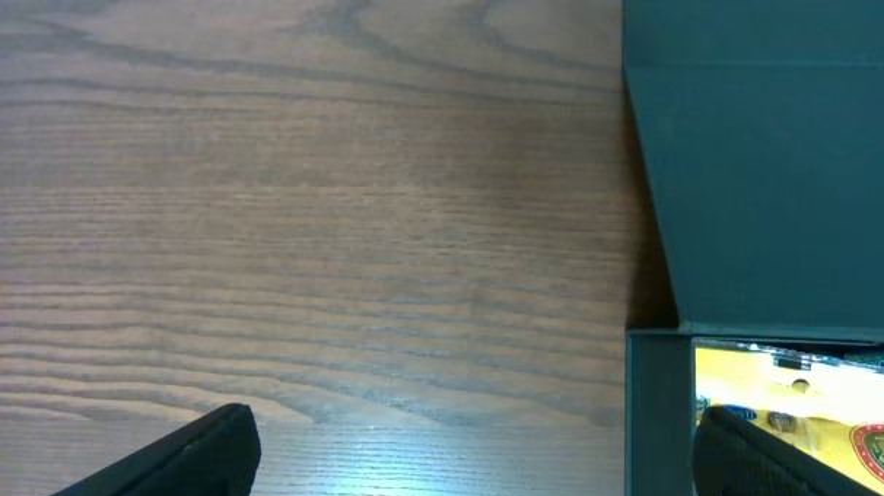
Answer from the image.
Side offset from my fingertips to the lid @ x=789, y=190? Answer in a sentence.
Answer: With respect to the gripper tips, the lateral displacement of the lid @ x=789, y=190 is 160 millimeters right.
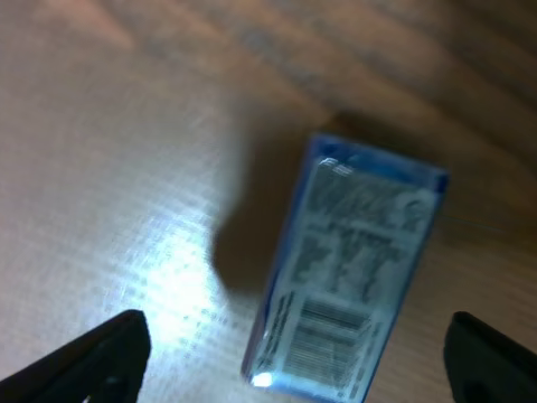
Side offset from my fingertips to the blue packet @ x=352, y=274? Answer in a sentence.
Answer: With respect to the gripper tips, the lateral displacement of the blue packet @ x=352, y=274 is 17 millimeters right.
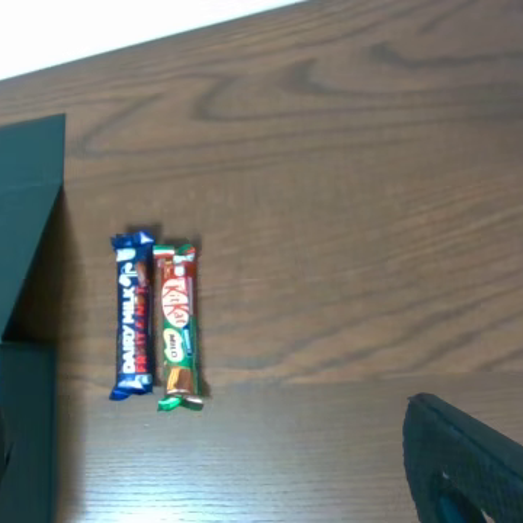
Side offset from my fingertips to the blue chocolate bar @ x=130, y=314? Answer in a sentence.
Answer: With respect to the gripper tips, the lateral displacement of the blue chocolate bar @ x=130, y=314 is 60 millimeters left.
